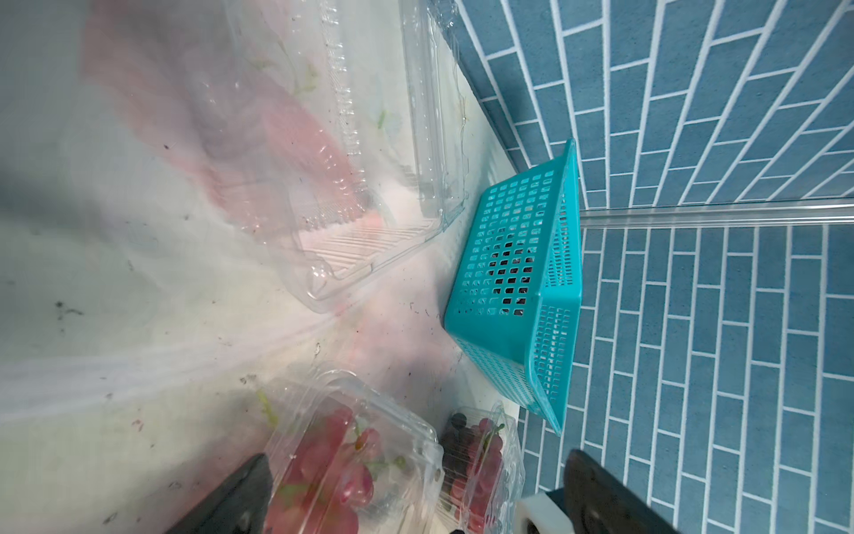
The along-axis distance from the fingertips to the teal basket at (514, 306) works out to 174 mm.
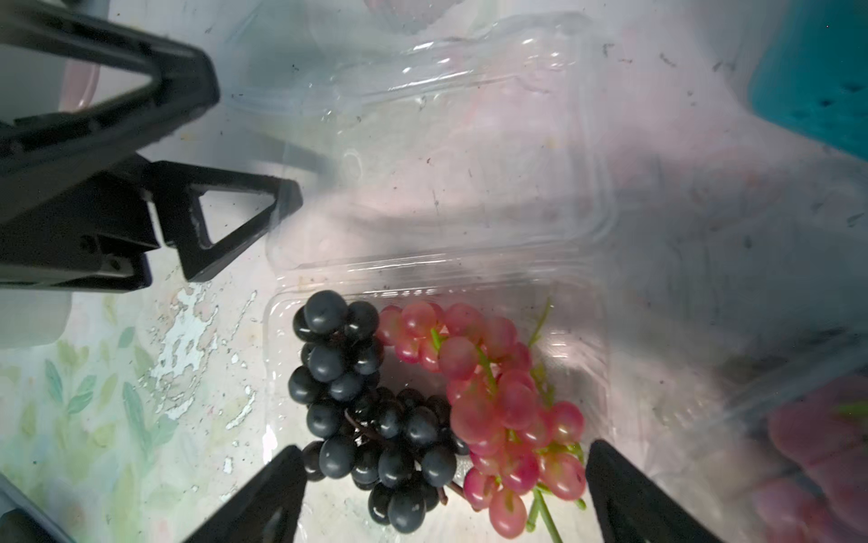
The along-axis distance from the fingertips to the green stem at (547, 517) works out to 32 mm.
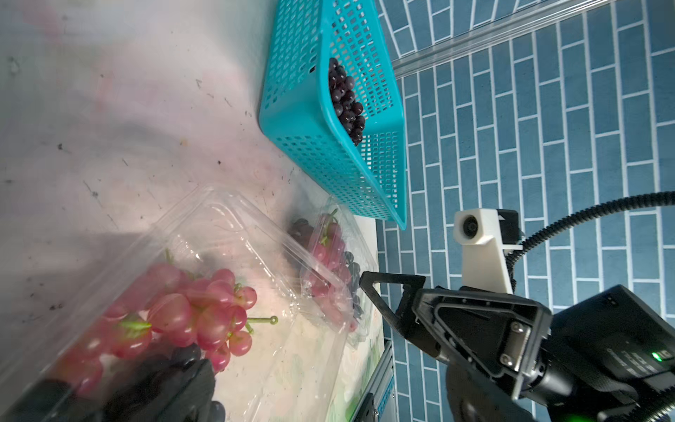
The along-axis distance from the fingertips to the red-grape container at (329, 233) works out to 178 mm.
